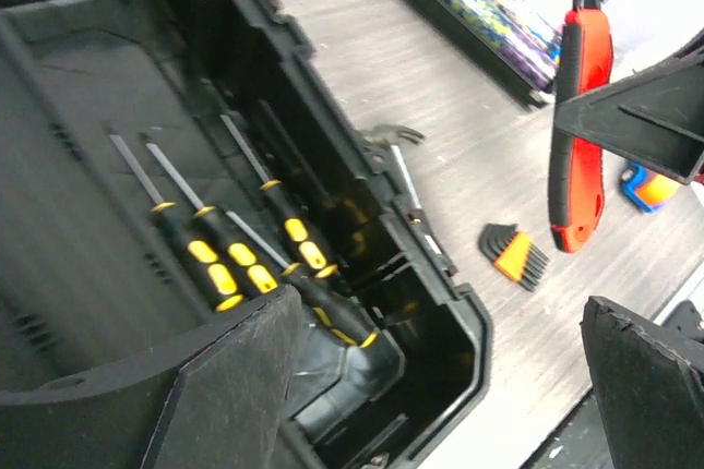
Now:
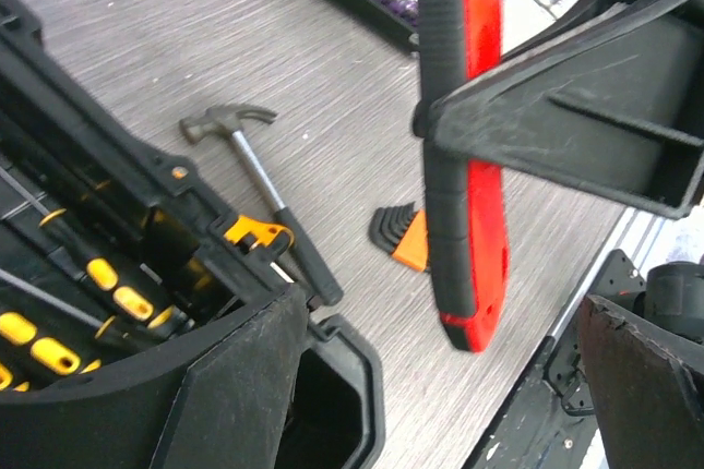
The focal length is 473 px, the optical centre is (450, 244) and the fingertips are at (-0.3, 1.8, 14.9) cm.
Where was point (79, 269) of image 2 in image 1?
[277, 226]
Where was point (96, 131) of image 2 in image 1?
[333, 122]
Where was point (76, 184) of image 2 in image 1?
[299, 161]
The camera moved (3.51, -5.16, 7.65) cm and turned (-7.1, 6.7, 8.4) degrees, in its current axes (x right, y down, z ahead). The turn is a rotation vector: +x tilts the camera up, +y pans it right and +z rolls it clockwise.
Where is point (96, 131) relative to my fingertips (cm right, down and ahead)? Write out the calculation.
Match in image 1: (333, 122)
Lens distortion: small
With the camera's turn undone = (333, 122) rotated by (7.1, -6.7, -8.4) degrees = (244, 75)
Disparity in x = 244 − 96 = 148 px
Pixels from centre = 244 − 450 = -206 px
Depth = (focal length × move right − pixels from centre × move ahead) / disparity = (473 × 3.51 − (-206) × 7.65) / 148 = (1660.23 − (-1575.9)) / 148 = 3236.13 / 148 = 21.9 cm
Right of the camera ≈ -16.6 cm
Down from the camera ≈ -5.3 cm
Offset = (right, down, depth) − fingertips = (-16.6, -5.3, 21.9) − (-0.3, 1.8, 14.9) = (-16.3, -7.1, 7.0) cm
Would the fingertips close on that exact spot? no
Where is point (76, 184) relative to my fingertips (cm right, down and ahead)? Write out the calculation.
Match in image 1: (299, 161)
Lens distortion: small
With the camera's turn undone = (299, 161) rotated by (7.1, -6.7, -8.4) degrees = (214, 123)
Disparity in x = 214 − 76 = 138 px
Pixels from centre = 214 − 450 = -236 px
Depth = (focal length × move right − pixels from centre × move ahead) / disparity = (473 × 3.51 − (-236) × 7.65) / 138 = (1660.23 − (-1805.4)) / 138 = 3465.63 / 138 = 25.1 cm
Right of the camera ≈ -20.1 cm
Down from the camera ≈ -3.2 cm
Offset = (right, down, depth) − fingertips = (-20.1, -3.2, 25.1) − (-0.3, 1.8, 14.9) = (-19.8, -5.0, 10.2) cm
Would the fingertips close on that exact spot? no
